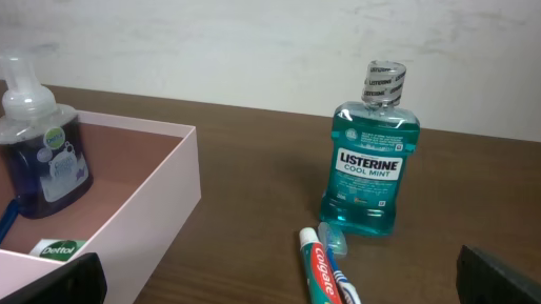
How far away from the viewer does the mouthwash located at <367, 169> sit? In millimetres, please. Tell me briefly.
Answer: 318 mm or so.
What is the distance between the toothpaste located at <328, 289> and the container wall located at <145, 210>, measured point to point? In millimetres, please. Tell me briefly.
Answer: Somewhere around 159 mm.
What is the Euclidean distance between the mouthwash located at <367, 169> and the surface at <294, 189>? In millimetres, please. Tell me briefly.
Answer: 127 mm or so.
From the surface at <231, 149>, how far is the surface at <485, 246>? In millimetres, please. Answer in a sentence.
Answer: I'd say 333 mm.
